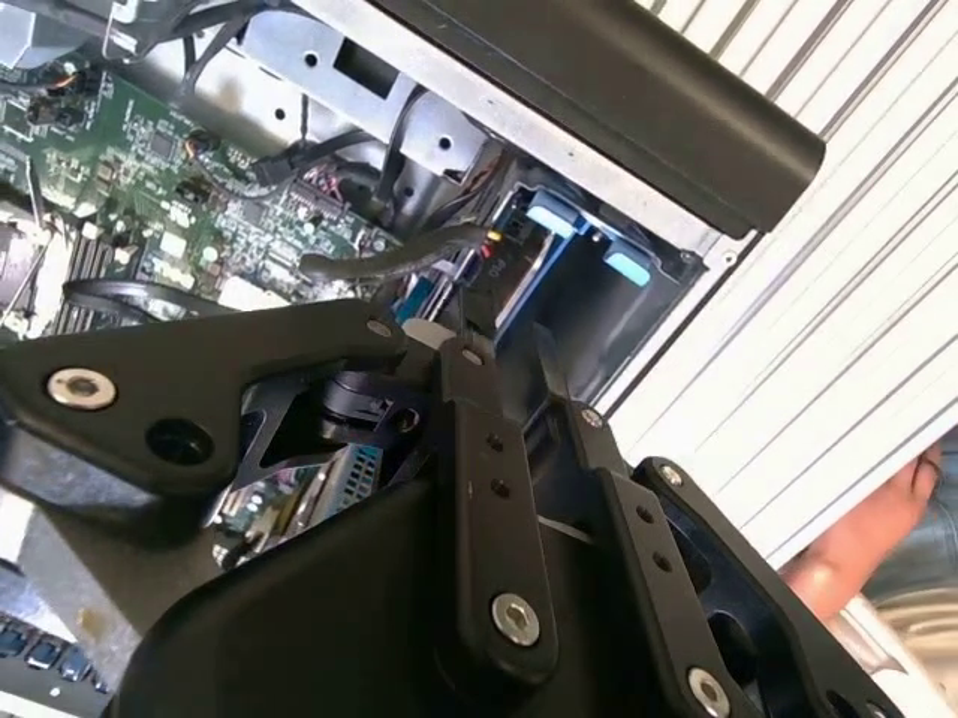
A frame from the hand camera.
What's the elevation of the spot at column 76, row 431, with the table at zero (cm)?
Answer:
30.1
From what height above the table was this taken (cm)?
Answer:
34.9
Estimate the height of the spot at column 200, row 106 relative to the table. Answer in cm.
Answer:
0.0
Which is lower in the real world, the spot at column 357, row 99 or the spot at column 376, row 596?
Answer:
spot at column 357, row 99
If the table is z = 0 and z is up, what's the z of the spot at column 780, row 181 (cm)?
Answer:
16.6
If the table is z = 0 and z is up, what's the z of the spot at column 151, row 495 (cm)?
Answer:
30.4
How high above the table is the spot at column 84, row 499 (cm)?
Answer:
30.4
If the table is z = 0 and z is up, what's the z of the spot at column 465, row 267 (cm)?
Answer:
14.1
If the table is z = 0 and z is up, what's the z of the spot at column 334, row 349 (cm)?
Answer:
26.5
